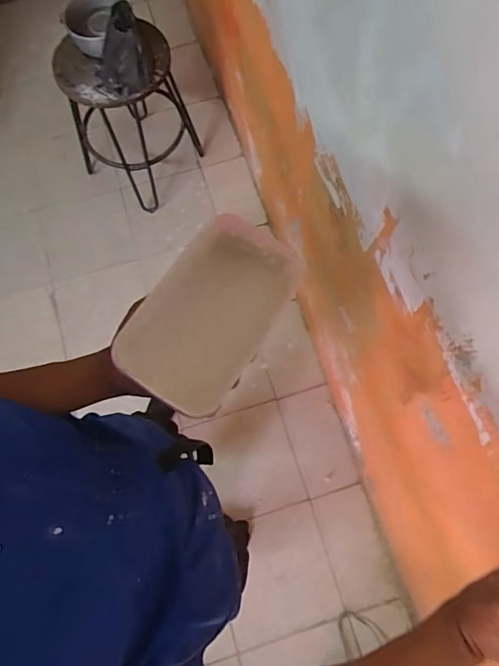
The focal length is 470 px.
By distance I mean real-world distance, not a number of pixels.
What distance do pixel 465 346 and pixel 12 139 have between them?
5.723 feet

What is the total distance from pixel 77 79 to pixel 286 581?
1.462 m

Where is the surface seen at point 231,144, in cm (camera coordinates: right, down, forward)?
(-6.5, -67.8, 168.5)

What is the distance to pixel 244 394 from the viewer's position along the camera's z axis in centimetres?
142.0

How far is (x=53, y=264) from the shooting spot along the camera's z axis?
160.0 cm

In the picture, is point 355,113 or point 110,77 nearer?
point 355,113

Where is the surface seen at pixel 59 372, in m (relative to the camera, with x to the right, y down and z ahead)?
(-0.195, 0.040, 0.482)

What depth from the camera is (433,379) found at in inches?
26.77

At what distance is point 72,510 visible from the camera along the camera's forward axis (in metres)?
0.374

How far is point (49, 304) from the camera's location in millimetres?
1544

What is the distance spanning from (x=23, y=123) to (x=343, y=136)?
1.433 meters

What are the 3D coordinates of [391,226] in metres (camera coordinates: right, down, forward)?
(0.201, -0.151, 0.664)

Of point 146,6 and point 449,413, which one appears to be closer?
point 449,413

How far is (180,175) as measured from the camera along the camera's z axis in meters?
1.624

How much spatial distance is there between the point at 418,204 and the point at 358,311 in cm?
38.7

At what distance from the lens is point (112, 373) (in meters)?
0.478

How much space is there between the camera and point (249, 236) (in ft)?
1.540

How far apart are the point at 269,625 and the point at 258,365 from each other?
0.703m

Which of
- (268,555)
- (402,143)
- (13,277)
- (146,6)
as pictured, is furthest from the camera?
(146,6)

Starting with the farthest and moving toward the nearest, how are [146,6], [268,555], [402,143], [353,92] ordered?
[146,6], [268,555], [353,92], [402,143]

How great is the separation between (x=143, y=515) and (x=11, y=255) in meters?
1.435

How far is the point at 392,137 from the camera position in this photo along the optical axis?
578mm
